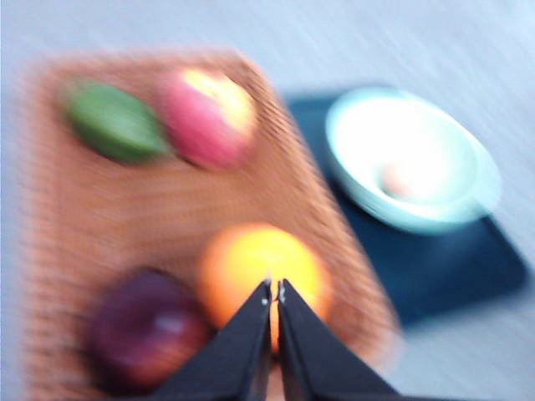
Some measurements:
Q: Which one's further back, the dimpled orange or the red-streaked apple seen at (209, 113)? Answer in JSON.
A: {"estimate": "red-streaked apple"}
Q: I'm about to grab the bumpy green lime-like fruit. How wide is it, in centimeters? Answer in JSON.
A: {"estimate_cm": 5.3}
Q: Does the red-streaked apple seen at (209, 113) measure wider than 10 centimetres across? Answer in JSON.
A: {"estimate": false}
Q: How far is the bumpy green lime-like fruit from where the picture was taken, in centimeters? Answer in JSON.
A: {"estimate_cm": 29.4}
